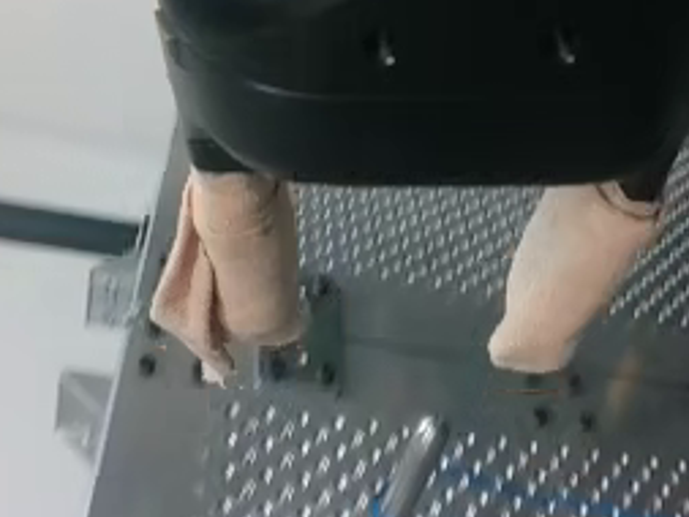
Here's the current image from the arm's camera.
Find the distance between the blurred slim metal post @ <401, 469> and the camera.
approximately 28 centimetres

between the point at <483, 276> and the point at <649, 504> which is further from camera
the point at <483, 276>

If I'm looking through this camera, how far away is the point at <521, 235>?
approximately 67 centimetres

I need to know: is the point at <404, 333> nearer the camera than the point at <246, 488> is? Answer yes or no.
no

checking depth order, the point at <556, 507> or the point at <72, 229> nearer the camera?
the point at <556, 507>

